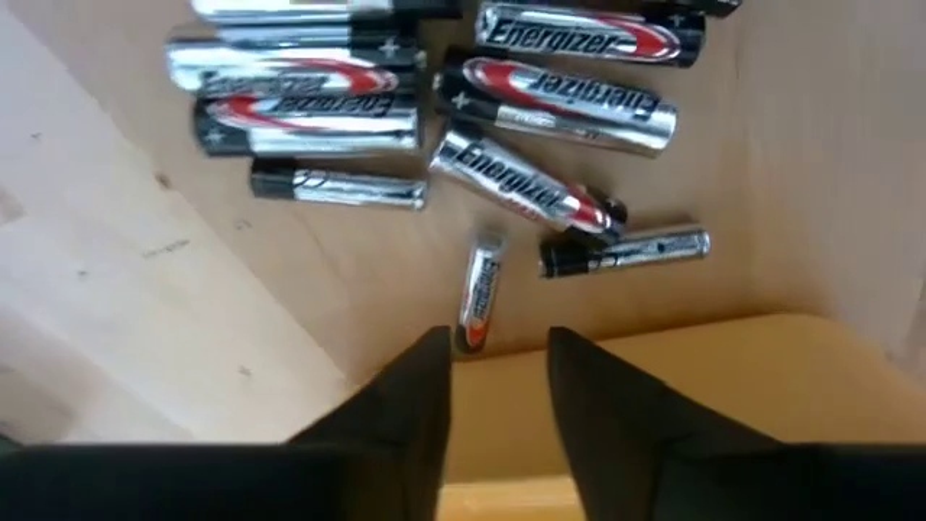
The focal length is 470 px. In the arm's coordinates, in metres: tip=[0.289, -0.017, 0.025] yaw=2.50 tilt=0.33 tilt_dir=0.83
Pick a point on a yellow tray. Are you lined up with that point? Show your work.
Yellow tray: pixel (724, 391)
Spot straight below the gripper: (506, 259)
Error right in the picture ≈ 0.051 m
Error up in the picture ≈ -0.010 m
Picture right, in the arm's axes = (cos(yaw), sin(yaw)) = (cos(2.50), sin(2.50)) = (-0.801, 0.598)
Picture up, in the arm's axes = (-sin(yaw), cos(yaw)) = (-0.598, -0.801)
Move = error right · picture right + error up · picture up = 0.051 · (-0.801, 0.598) + (-0.010) · (-0.598, -0.801) = (-0.035, 0.039) m
Target = tip + move = (0.289, -0.017) + (-0.035, 0.039) = (0.254, 0.022) m
Length of the move = √((-0.035)² + 0.039²) = 0.052 m
Lined up (within 0.02 m)? 0.052 ≥ 0.02, so no
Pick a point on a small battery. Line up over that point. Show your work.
Small battery: pixel (481, 290)
Spot straight below the gripper: (506, 259)
Error right in the picture ≈ -0.007 m
Error up in the picture ≈ -0.009 m
Picture right, in the arm's axes = (cos(yaw), sin(yaw)) = (cos(2.50), sin(2.50)) = (-0.801, 0.598)
Picture up, in the arm's axes = (-sin(yaw), cos(yaw)) = (-0.598, -0.801)
Move = error right · picture right + error up · picture up = -0.007 · (-0.801, 0.598) + (-0.009) · (-0.598, -0.801) = (0.011, 0.003) m
Target = tip + move = (0.289, -0.017) + (0.011, 0.003) = (0.300, -0.014) m
Length of the move = √(0.011² + 0.003²) = 0.011 m
Lined up before the move (within 0.02 m)? 0.011 < 0.02, so yes
